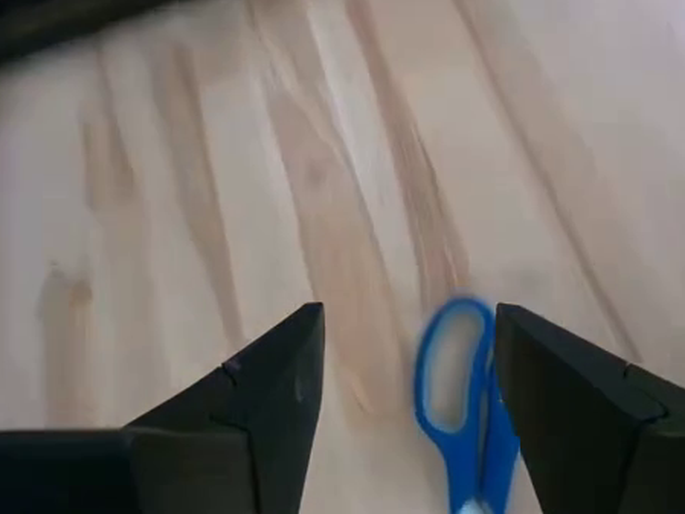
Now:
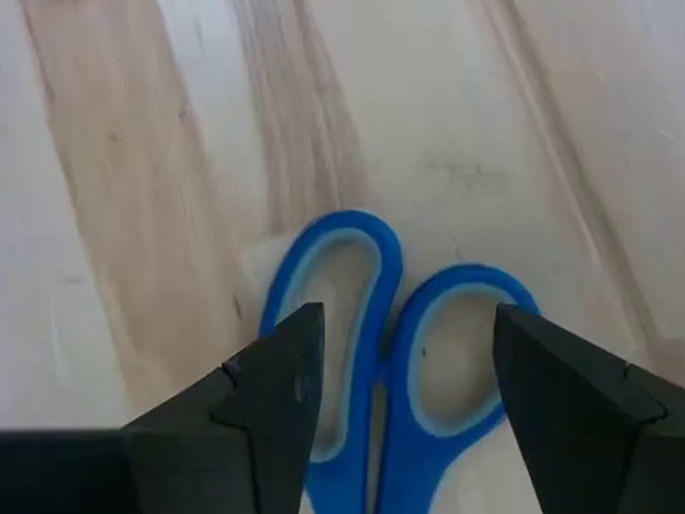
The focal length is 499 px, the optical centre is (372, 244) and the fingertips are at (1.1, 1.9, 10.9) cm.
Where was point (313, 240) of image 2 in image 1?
[445, 314]
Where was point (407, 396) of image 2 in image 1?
[499, 401]
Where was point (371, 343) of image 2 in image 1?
[479, 370]
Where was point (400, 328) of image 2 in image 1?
[495, 361]
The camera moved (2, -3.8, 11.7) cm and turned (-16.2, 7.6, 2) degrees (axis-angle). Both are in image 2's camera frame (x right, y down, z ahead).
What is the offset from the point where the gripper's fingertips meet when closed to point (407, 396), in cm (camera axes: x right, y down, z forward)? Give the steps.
Same point in image 1: (499, 401)
Lens distortion: small
Corrected for the turn = (499, 401) rotated by (16.2, -7.6, -2) degrees = (429, 250)
Parallax in y = 250 - 396 = -146 px
Pixels from centre = 250 - 244 = 6 px
Depth = (focal length * move down - pixels from centre * move ahead) / parallax = (499 * (-3.8) - 6 * 11.7) / (-146) = (-1896.2 - 70.2) / (-146) = -1966.4 / (-146) = 13.5 cm
Right of the camera = (x - centre x) * depth / focal length = (407 - 372) * 13.5 / 499 = 0.9 cm
Down from the camera = (y - centre y) * depth / focal length = (396 - 244) * 13.5 / 499 = 4.1 cm
From the fingertips = (right, down, depth) - fingertips = (0.9, 4.1, 13.5) - (1.1, 1.9, 10.9) = (-0.2, 2.2, 2.6) cm
Between the fingers? no
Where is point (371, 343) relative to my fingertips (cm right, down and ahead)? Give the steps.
Same point in image 1: (479, 370)
Lens distortion: small
Corrected for the turn = (479, 370) rotated by (16.2, -7.6, -2) degrees = (411, 223)
Parallax in y = 223 - 343 = -120 px
Pixels from centre = 223 - 244 = -21 px
Depth = (focal length * move down - pixels from centre * move ahead) / parallax = (499 * (-3.8) - (-21) * 11.7) / (-120) = (-1896.2 - (-245.7)) / (-120) = -1650.5 / (-120) = 13.8 cm
Right of the camera = (x - centre x) * depth / focal length = (371 - 372) * 13.8 / 499 = 0.0 cm
Down from the camera = (y - centre y) * depth / focal length = (343 - 244) * 13.8 / 499 = 2.7 cm
From the fingertips = (right, down, depth) - fingertips = (0.0, 2.7, 13.8) - (1.1, 1.9, 10.9) = (-1.1, 0.8, 2.9) cm
Between the fingers? no
